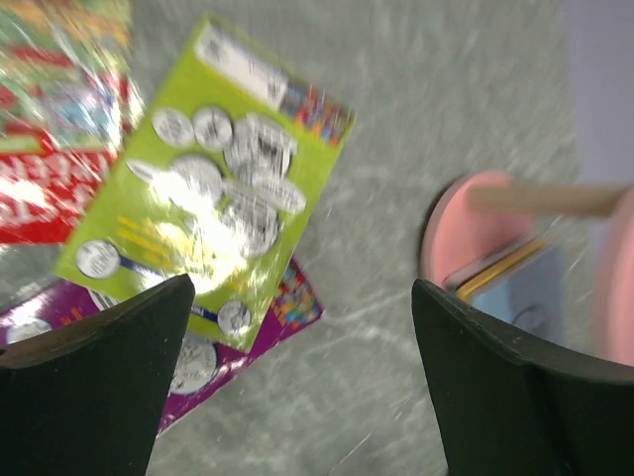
(1) Pushing a blind up over this picture from the bottom, which disappears first: the lime book located at x=213, y=182 or the purple book located at x=288, y=302?
[1] the purple book
[2] the lime book
Solution: [1]
(2) To centre the lime book located at x=213, y=182 in a zoomed-in view, which direction should the image itself be dragged, left or right?
[1] left
[2] right
Solution: [2]
